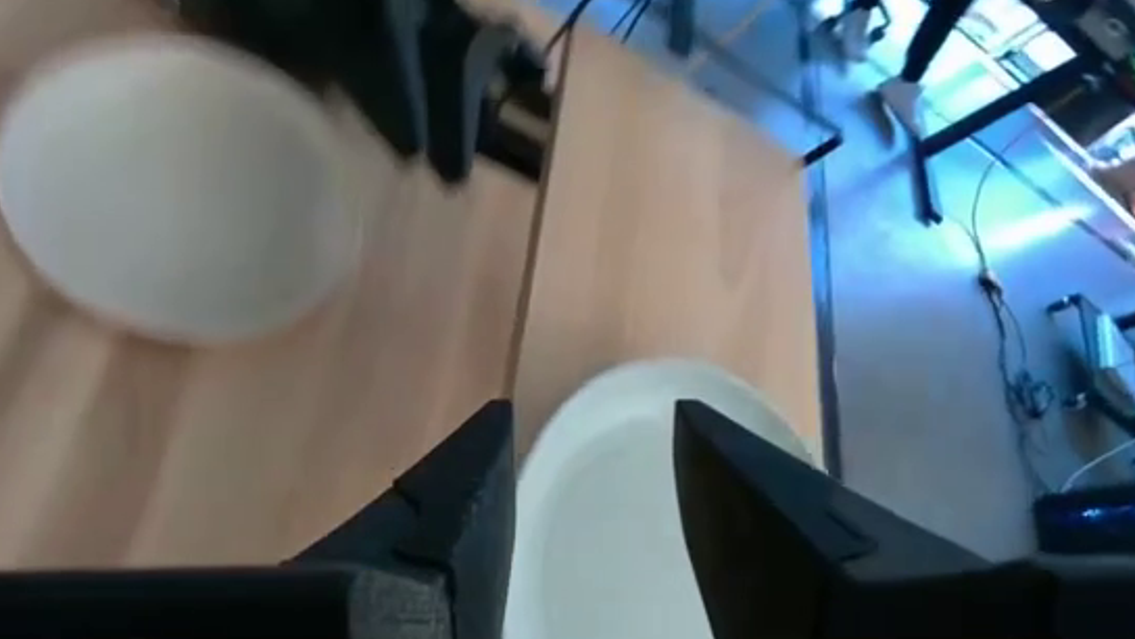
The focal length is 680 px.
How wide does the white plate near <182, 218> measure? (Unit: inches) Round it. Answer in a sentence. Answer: Measured across, the white plate near <182, 218> comes to 7 inches.
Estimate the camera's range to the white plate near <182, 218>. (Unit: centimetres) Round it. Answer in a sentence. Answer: The estimated depth of the white plate near <182, 218> from the camera is 38 centimetres.
